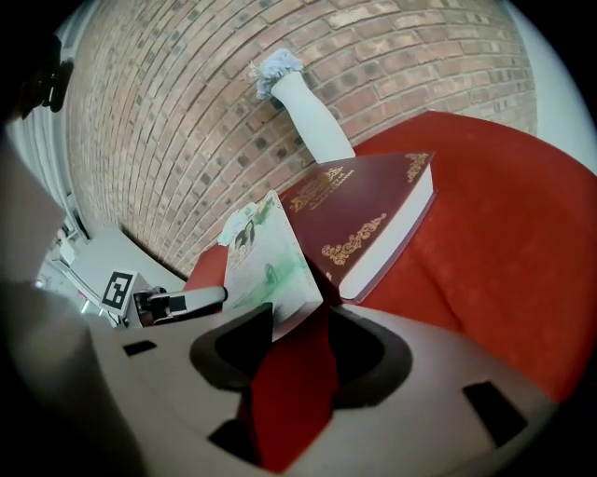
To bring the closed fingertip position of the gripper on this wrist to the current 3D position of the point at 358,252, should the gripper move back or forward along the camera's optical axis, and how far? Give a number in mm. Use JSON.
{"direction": "back", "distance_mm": 19}

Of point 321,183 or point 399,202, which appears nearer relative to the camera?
point 399,202

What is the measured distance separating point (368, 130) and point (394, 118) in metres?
0.089

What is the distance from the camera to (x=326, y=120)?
244 mm

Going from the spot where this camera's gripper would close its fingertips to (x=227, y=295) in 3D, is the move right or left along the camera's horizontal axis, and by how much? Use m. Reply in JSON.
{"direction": "left", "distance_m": 0.091}

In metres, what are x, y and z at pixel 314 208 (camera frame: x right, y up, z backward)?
(0.021, 0.032, -0.162)

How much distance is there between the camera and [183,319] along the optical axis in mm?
131

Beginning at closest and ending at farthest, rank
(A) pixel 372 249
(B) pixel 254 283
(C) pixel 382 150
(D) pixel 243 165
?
(A) pixel 372 249, (B) pixel 254 283, (C) pixel 382 150, (D) pixel 243 165

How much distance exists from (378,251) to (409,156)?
4.29 inches

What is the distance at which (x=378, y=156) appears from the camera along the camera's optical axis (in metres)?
0.144

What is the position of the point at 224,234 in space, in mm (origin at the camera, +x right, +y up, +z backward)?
(-248, 5, -449)

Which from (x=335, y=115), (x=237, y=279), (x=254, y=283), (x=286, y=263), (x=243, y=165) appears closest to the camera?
(x=286, y=263)

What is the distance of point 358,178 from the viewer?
14.3 cm

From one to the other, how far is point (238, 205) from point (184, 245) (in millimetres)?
559

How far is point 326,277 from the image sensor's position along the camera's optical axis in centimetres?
9.2

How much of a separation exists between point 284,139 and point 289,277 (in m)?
0.414

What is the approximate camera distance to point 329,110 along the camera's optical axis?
303 mm

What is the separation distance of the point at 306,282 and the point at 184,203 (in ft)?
2.367

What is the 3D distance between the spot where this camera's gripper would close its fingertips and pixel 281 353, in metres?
0.074

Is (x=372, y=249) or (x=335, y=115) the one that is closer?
(x=372, y=249)

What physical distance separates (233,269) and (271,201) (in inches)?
4.81

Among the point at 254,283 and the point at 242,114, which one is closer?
the point at 254,283

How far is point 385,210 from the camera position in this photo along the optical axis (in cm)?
9.4

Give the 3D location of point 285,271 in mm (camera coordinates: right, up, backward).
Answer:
(-9, -30, -114)

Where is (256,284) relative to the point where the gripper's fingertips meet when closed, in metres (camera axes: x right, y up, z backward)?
(-0.035, 0.002, -0.033)

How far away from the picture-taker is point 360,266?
0.085 meters

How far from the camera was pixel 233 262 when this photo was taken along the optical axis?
221 millimetres
